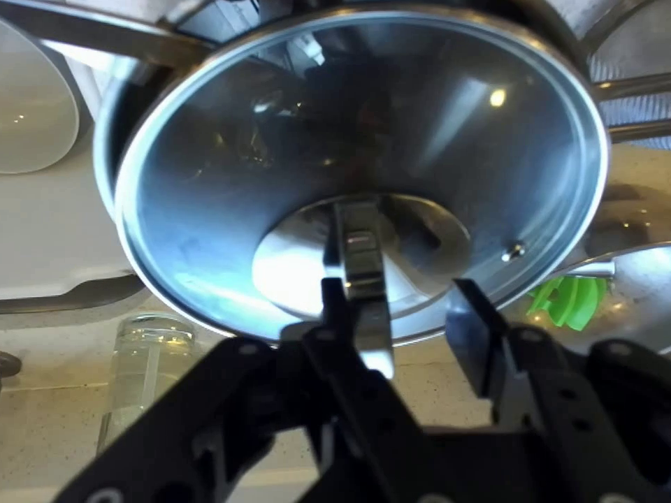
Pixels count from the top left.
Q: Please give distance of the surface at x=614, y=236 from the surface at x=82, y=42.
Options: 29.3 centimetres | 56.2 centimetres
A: 29.3 centimetres
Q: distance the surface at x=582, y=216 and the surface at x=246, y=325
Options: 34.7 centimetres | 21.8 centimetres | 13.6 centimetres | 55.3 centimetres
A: 13.6 centimetres
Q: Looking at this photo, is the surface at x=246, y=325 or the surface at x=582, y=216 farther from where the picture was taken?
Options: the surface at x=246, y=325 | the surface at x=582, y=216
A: the surface at x=246, y=325
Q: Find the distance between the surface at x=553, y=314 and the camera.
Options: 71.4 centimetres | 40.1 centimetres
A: 40.1 centimetres
